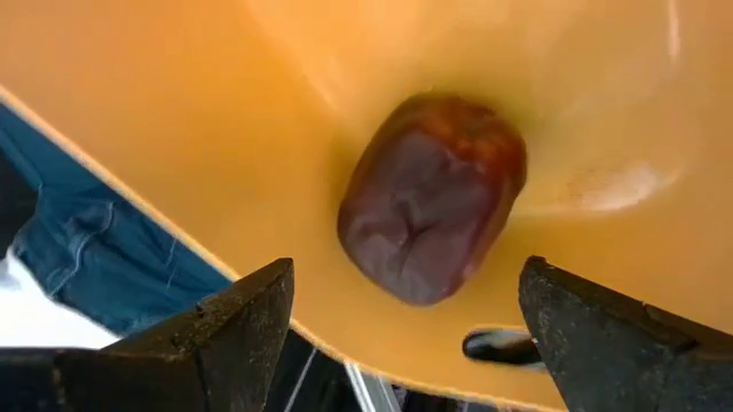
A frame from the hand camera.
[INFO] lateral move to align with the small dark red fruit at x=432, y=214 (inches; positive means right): 0.5
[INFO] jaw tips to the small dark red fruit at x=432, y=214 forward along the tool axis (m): 0.025
